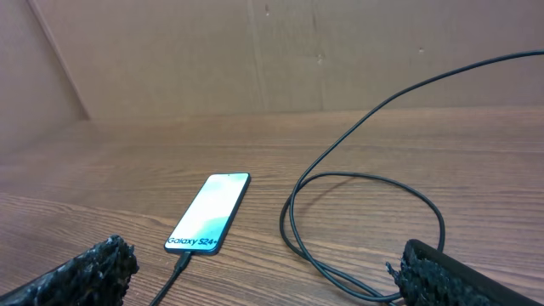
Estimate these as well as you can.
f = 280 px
Input: If you want to line up with the phone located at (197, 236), is it a left or a right move?
1: right
2: left
Output: 2
Input: How far does the hand have to reach forward to get level with the phone?
1: 19.9 centimetres
2: 70.0 centimetres
3: 37.3 centimetres
4: 131.2 centimetres
Output: 1
